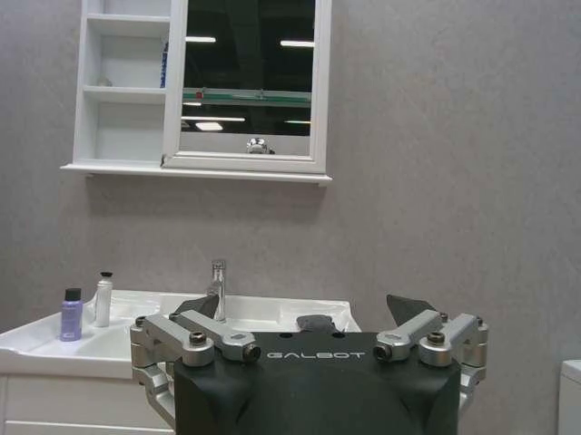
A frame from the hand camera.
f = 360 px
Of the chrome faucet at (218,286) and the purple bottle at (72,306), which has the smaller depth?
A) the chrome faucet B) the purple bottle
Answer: B) the purple bottle
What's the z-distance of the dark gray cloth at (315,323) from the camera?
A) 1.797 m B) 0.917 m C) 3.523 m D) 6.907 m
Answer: B) 0.917 m
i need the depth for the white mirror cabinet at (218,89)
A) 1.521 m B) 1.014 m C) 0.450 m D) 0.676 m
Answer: B) 1.014 m
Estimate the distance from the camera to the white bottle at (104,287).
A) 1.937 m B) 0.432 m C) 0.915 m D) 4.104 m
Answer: C) 0.915 m
